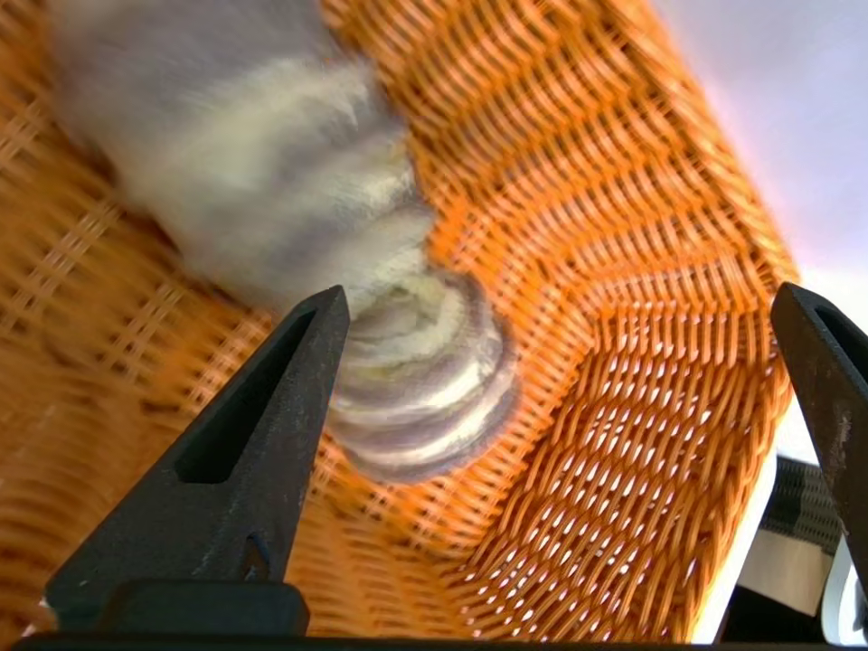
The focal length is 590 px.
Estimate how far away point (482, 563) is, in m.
0.230
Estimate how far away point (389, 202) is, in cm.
15.0
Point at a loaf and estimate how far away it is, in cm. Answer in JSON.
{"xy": [286, 180], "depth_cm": 13.8}
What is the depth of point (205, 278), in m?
0.153
